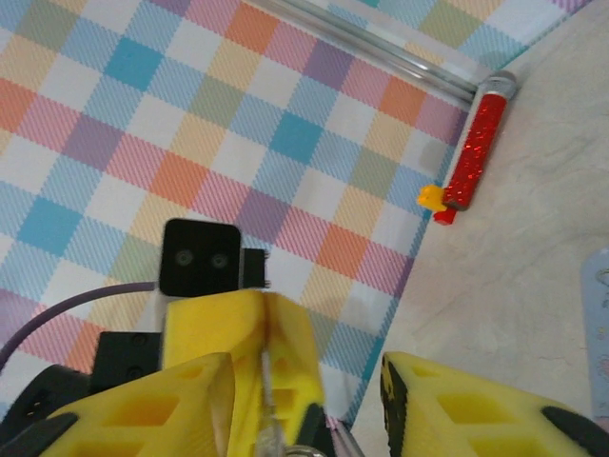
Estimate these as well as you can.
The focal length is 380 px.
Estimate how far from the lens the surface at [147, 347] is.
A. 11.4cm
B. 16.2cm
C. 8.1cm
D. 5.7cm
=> B
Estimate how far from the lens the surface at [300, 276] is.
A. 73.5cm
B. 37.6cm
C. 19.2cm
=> A
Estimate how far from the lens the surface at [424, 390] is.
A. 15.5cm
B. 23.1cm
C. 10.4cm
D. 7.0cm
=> D
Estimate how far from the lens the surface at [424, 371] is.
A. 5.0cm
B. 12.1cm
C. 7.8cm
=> C
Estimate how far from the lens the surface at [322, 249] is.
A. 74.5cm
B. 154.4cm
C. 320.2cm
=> A
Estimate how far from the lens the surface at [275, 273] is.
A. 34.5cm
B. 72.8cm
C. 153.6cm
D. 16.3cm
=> B
